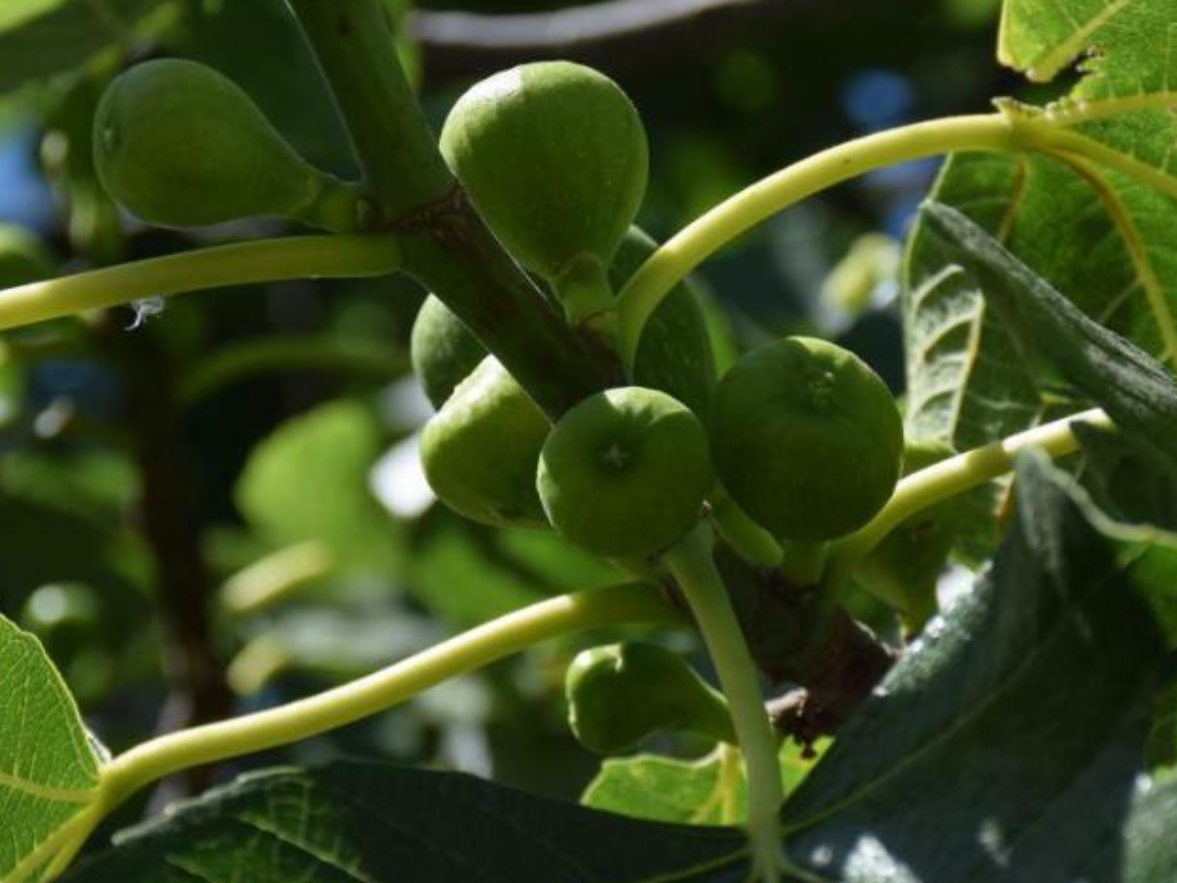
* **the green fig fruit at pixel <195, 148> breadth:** 2 centimeters
